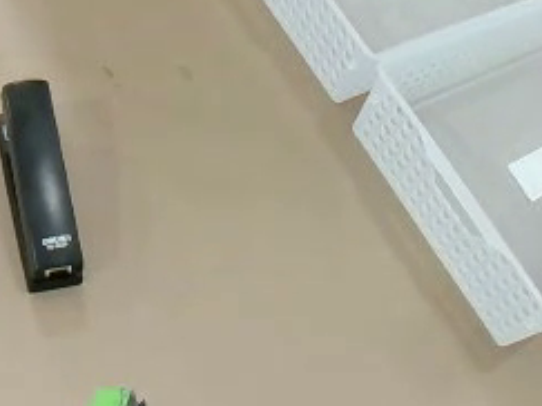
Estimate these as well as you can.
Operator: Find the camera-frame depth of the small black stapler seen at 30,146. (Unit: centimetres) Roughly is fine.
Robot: Approx. 43 centimetres.
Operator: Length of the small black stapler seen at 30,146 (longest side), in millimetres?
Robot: Approx. 117 millimetres.
